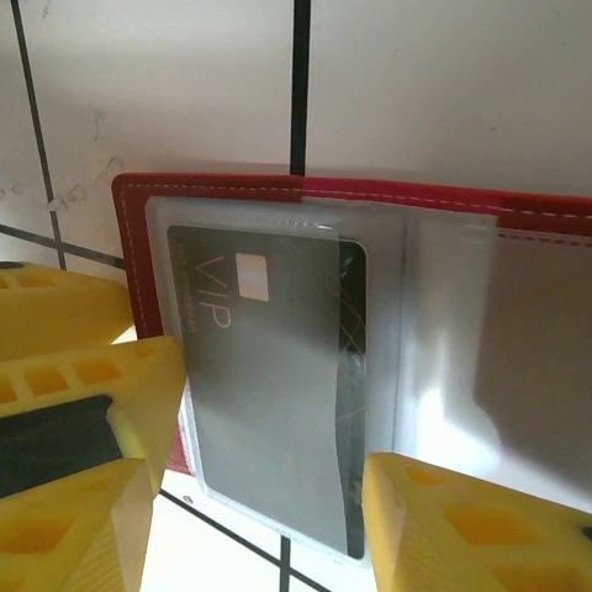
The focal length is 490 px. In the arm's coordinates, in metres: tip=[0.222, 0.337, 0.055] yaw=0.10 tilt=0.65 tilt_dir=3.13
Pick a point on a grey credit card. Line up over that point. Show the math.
Grey credit card: pixel (270, 357)
Spot straight below the gripper: (330, 406)
Gap right in the picture ≈ -0.017 m
Gap up in the picture ≈ 0.009 m
Picture right, in the arm's axes = (cos(yaw), sin(yaw)) = (cos(0.10), sin(0.10)) = (0.995, 0.100)
Picture up, in the arm's axes = (-sin(yaw), cos(yaw)) = (-0.100, 0.995)
Move = gap right * picture right + gap up * picture up = -0.017 * (0.995, 0.100) + 0.009 * (-0.100, 0.995) = (-0.018, 0.007) m
Goal = tip + move = (0.222, 0.337) + (-0.018, 0.007) = (0.204, 0.344) m
Length of the move = sqrt((-0.018)^2 + 0.007^2) = 0.019 m
Lined up to begin with (within 0.02 m)? 0.019 < 0.02, so yes
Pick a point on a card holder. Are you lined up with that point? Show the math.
Card holder: pixel (443, 204)
Spot straight below the gripper: (330, 406)
Gap right in the picture ≈ 0.017 m
Gap up in the picture ≈ 0.048 m
Picture right, in the arm's axes = (cos(yaw), sin(yaw)) = (cos(0.10), sin(0.10)) = (0.995, 0.100)
Picture up, in the arm's axes = (-sin(yaw), cos(yaw)) = (-0.100, 0.995)
Move = gap right * picture right + gap up * picture up = 0.017 * (0.995, 0.100) + 0.048 * (-0.100, 0.995) = (0.012, 0.049) m
Goal = tip + move = (0.222, 0.337) + (0.012, 0.049) = (0.234, 0.386) m
Length of the move = sqrt(0.012^2 + 0.049^2) = 0.050 m
Lined up (within 0.02 m)? 0.050 >= 0.02, so no
